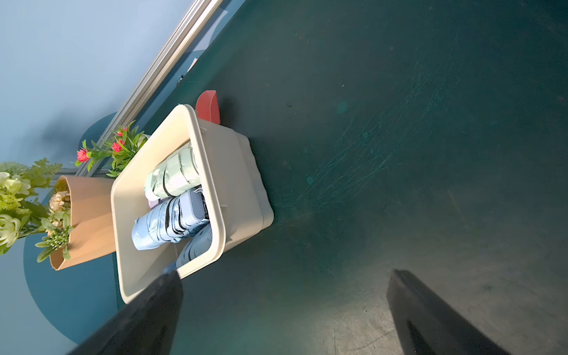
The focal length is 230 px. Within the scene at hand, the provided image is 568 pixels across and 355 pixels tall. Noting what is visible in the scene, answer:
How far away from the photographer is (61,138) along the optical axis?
0.64 m

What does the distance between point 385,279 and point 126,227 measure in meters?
0.48

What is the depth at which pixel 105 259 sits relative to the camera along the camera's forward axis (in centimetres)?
80.2

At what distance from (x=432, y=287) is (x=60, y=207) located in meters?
0.72

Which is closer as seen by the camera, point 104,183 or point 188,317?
point 188,317

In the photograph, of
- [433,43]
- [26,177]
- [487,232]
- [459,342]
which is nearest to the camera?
[459,342]

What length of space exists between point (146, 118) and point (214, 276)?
0.47m

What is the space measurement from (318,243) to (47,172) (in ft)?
2.19

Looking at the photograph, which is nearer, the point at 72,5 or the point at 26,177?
the point at 72,5

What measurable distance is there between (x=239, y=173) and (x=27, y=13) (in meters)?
0.43

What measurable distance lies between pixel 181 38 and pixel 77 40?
18.7 centimetres

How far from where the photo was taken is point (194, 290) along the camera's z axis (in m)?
0.53

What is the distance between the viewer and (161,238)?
16.14 inches

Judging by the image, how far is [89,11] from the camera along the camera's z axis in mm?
385

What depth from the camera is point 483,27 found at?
25.3cm

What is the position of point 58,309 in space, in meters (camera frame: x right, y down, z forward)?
(-0.655, 0.355, 0.686)

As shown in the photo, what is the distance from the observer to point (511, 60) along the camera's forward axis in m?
0.24

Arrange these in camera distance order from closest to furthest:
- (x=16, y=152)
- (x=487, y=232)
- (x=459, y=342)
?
(x=459, y=342)
(x=487, y=232)
(x=16, y=152)

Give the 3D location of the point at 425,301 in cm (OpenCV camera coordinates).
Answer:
(4.5, 3.6, 7.7)

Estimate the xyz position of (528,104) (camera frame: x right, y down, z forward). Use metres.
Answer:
(0.248, -0.070, 0.234)

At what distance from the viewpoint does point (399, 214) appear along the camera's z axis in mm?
299

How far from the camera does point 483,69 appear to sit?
253 mm

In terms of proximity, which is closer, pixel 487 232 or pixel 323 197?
pixel 487 232
